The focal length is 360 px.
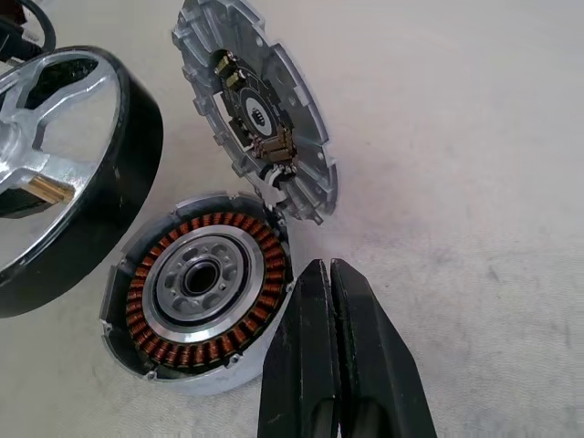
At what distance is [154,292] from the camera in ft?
0.48

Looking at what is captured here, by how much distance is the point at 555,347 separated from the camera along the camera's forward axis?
0.398 feet

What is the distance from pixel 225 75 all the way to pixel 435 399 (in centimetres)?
13.3

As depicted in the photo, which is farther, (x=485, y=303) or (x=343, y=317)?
(x=485, y=303)

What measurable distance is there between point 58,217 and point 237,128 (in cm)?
7.2

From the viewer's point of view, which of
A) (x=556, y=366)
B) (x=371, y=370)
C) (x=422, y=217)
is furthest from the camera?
(x=422, y=217)

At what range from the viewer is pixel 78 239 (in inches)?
3.73

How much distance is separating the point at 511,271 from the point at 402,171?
0.07 meters

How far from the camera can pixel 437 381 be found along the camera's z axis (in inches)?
4.85

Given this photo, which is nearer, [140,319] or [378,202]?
[140,319]

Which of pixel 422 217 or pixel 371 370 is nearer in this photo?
pixel 371 370

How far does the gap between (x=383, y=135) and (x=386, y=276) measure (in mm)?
91

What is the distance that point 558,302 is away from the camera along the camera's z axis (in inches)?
5.09

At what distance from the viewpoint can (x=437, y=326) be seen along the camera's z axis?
0.13 metres

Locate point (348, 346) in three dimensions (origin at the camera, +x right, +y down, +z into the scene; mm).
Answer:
(11, 25, 68)

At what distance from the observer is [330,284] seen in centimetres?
8.9

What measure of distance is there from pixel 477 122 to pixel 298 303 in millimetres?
168

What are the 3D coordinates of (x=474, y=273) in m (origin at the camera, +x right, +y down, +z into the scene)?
(0.074, 0.022, 0.142)

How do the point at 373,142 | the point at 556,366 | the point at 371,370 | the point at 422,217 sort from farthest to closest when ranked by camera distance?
the point at 373,142 → the point at 422,217 → the point at 556,366 → the point at 371,370

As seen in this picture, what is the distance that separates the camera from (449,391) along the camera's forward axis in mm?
121

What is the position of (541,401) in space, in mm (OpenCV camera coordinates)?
(81, 59, 114)

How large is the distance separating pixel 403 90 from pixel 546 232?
0.396ft

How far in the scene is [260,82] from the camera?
10.9 centimetres
